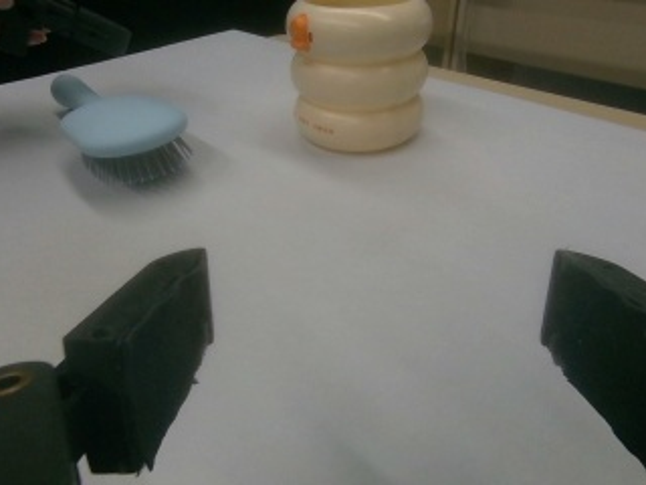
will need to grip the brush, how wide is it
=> Approximately 6.2 centimetres.
